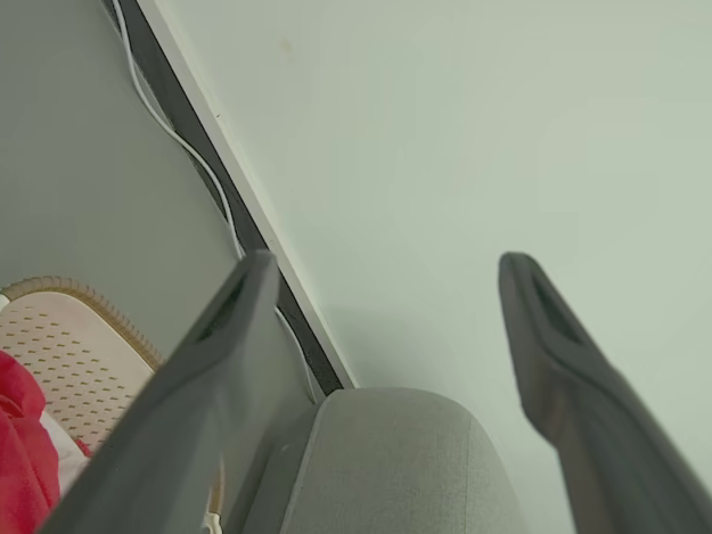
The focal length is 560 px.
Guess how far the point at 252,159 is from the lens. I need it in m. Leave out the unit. 0.697
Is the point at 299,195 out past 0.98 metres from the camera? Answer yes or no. No.
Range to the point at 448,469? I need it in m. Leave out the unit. 0.626
